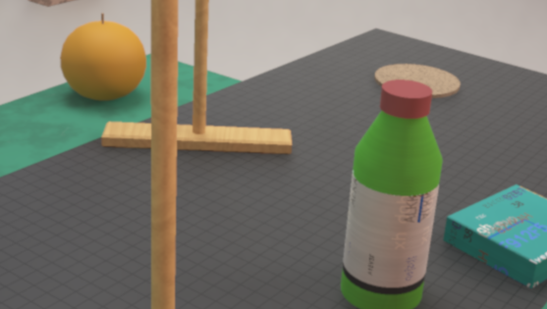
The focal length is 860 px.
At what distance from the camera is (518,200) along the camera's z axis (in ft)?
2.12

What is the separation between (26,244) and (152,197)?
237mm

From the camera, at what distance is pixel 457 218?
24.22 inches

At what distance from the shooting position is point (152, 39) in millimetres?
359

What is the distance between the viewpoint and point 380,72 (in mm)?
937

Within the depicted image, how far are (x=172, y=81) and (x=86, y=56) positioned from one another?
44.1 centimetres

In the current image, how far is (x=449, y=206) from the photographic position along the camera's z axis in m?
0.68

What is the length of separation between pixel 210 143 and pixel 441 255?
23.0 centimetres

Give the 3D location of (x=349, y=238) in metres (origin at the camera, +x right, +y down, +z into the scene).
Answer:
(0.048, 0.053, 0.541)

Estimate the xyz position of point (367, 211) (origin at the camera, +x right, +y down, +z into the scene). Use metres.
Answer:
(0.057, 0.034, 0.518)

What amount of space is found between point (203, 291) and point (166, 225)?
6.69 inches

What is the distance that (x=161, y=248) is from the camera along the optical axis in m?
0.40

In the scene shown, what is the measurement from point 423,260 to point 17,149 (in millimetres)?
365

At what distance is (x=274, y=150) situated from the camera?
2.431ft

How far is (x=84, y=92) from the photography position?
805mm

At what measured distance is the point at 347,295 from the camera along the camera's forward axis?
55.4 centimetres

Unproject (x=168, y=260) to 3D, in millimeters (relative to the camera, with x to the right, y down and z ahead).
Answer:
(-48, 49, 404)
